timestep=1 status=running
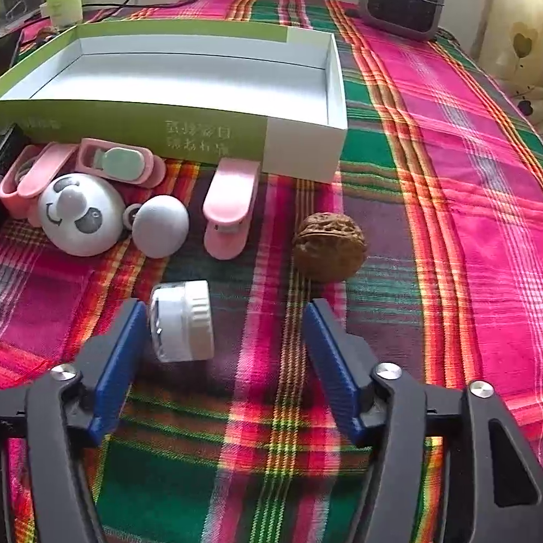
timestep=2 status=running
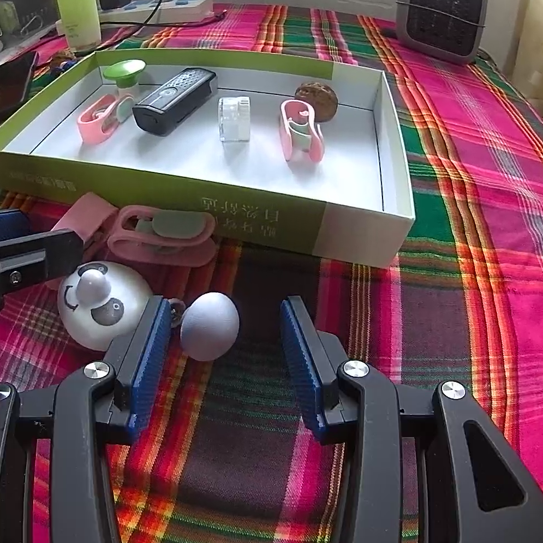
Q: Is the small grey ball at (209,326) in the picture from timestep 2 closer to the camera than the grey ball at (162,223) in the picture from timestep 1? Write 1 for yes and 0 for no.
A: 1
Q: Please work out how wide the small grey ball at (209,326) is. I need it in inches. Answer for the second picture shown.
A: About 0.8 inches
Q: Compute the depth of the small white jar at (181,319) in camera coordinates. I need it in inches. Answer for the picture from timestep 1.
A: About 3.9 inches
